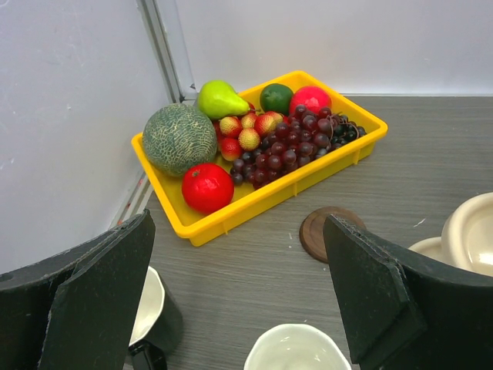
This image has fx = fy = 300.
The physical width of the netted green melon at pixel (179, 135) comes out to 112 millimetres.
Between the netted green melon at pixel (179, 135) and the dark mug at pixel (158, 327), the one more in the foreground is the dark mug.
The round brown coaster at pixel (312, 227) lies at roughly 428 millimetres from the camera.
